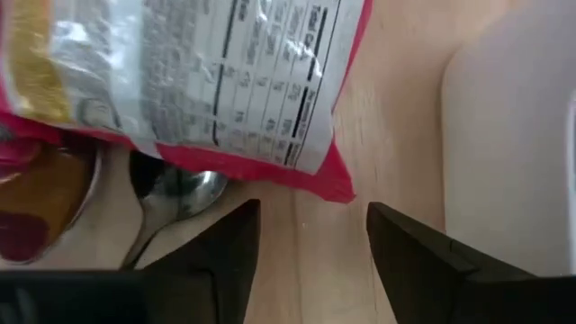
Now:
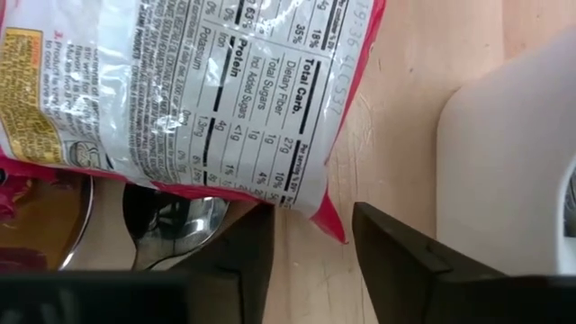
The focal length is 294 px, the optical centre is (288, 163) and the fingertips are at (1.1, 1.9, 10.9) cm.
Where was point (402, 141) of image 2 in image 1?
[408, 105]
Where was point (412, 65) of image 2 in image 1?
[414, 23]
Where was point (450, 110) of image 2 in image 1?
[452, 68]
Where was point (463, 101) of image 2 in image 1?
[464, 57]
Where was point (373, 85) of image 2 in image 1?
[375, 45]
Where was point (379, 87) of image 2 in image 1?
[382, 47]
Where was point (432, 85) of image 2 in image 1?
[434, 44]
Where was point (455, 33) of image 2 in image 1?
out of view
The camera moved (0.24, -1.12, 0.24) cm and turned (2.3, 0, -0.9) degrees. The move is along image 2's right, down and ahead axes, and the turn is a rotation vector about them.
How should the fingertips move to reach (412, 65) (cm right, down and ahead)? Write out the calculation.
Same point in image 1: (414, 23)
Lens distortion: small
With the camera's turn undone = (414, 23) rotated by (-2.3, 0, 0.9) degrees = (414, 39)
Parallax in y = 39 − 65 = -26 px
Pixels from centre = 39 − 163 = -124 px
Depth = (focal length × move down − pixels from centre × move ahead) / parallax = (294 × (-1.12) − (-124) × 0.24) / (-26) = (-329.28 − (-29.76)) / (-26) = -299.52 / (-26) = 11.5 cm
Right of the camera = (x − centre x) × depth / focal length = (412 − 288) × 11.5 / 294 = 4.9 cm
Down from the camera = (y − centre y) × depth / focal length = (65 − 163) × 11.5 / 294 = -3.8 cm
Offset = (right, down, depth) − fingertips = (4.9, -3.8, 11.5) − (1.1, 1.9, 10.9) = (3.8, -5.7, 0.6) cm
Between the fingers? no
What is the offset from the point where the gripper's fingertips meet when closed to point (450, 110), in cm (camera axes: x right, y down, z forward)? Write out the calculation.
Same point in image 1: (452, 68)
Lens distortion: small
With the camera's turn undone = (452, 68) rotated by (-2.3, 0, 0.9) degrees = (451, 83)
Parallax in y = 83 − 110 = -27 px
Pixels from centre = 83 − 163 = -80 px
Depth = (focal length × move down − pixels from centre × move ahead) / parallax = (294 × (-1.12) − (-80) × 0.24) / (-27) = (-329.28 − (-19.2)) / (-27) = -310.08 / (-27) = 11.5 cm
Right of the camera = (x − centre x) × depth / focal length = (450 − 288) × 11.5 / 294 = 6.3 cm
Down from the camera = (y − centre y) × depth / focal length = (110 − 163) × 11.5 / 294 = -2.1 cm
Offset = (right, down, depth) − fingertips = (6.3, -2.1, 11.5) − (1.1, 1.9, 10.9) = (5.2, -4.0, 0.6) cm
Between the fingers? no
